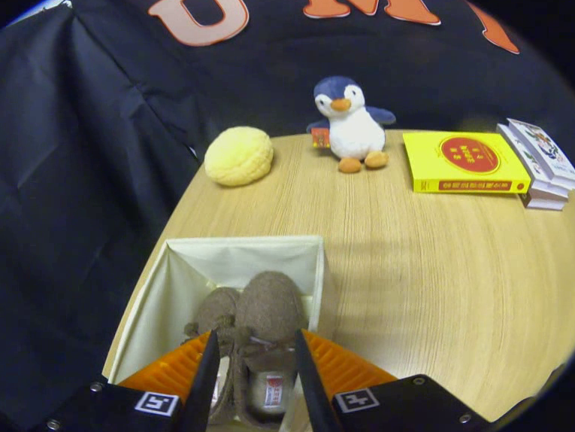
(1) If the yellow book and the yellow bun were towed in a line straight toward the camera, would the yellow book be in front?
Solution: Yes
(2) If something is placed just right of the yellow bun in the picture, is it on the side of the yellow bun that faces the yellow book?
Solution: Yes
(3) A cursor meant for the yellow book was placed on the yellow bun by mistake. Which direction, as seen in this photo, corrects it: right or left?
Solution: Right
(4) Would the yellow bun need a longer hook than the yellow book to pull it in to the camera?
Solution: Yes
